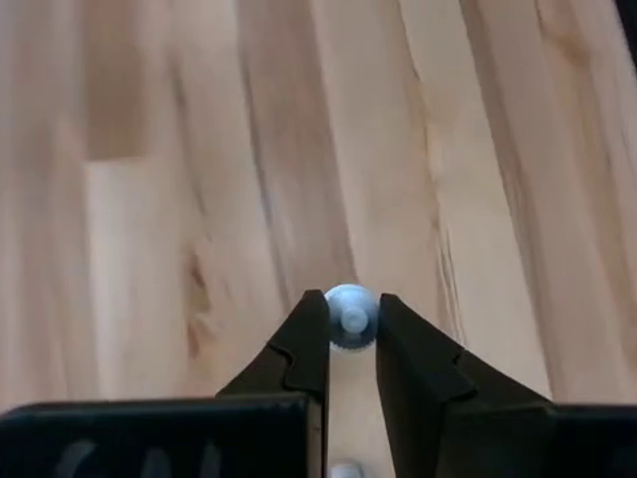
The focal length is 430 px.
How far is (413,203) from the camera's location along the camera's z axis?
228 mm

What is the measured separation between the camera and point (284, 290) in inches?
8.56

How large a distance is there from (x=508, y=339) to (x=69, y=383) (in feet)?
0.713

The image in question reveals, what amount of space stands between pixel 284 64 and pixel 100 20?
4.21 inches

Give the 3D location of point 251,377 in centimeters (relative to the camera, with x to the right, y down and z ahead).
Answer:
(-1.0, 2.1, 6.6)

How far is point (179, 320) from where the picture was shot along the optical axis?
0.700 ft

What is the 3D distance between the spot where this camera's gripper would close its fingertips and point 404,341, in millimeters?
32

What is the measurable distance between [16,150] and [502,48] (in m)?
0.274

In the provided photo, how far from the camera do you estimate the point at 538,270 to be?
0.222 metres

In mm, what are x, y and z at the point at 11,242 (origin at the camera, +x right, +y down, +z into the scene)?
(-155, 2, 218)

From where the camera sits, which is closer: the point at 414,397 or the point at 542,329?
the point at 414,397

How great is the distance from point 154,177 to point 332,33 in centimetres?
12.8

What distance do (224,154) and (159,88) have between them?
0.173 feet

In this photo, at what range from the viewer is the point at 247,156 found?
0.230 metres

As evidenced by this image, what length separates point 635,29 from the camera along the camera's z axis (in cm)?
25.2

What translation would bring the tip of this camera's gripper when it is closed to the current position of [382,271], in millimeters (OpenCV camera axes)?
(21, -3, 111)

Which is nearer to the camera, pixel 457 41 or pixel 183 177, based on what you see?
pixel 183 177

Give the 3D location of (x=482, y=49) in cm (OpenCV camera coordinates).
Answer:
(9.5, -10.9, 24.6)

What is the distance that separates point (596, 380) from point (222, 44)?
0.876 feet

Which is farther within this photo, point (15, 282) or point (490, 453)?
point (15, 282)

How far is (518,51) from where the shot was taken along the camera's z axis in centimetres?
24.7

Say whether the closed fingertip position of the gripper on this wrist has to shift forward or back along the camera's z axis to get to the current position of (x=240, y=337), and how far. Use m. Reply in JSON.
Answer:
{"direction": "forward", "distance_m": 0.103}

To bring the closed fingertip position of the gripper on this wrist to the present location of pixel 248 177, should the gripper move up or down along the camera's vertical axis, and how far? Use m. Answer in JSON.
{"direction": "up", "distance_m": 0.053}

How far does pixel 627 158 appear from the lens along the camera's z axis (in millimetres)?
236

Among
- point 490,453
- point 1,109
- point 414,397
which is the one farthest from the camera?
point 1,109

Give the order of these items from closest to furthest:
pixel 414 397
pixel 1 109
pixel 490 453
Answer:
pixel 490 453 → pixel 414 397 → pixel 1 109

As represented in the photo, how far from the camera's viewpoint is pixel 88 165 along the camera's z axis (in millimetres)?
226
